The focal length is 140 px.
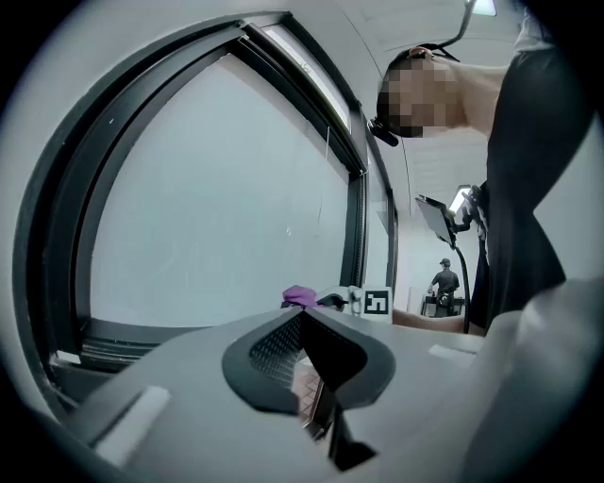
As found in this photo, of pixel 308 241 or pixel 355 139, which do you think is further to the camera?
pixel 355 139

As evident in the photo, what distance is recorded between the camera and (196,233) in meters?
0.233

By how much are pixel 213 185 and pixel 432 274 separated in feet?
12.861

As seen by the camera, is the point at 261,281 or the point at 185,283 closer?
the point at 185,283

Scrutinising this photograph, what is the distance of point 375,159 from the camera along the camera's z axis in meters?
1.695

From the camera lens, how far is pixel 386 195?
2.276 meters

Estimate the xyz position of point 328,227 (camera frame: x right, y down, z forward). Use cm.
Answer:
(11.5, -5.8, 60.1)

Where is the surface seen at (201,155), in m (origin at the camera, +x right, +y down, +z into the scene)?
(-0.207, -0.177, 0.230)

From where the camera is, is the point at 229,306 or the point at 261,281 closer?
the point at 229,306

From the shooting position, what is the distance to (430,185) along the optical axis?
6.734 feet

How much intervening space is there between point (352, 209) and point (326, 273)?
1.250 feet

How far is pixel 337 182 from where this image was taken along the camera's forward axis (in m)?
0.673

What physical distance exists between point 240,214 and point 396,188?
115.92 inches

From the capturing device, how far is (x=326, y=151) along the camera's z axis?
60.0 centimetres

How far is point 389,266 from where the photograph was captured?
2.018 metres

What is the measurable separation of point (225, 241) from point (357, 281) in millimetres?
602

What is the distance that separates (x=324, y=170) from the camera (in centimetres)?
58.4
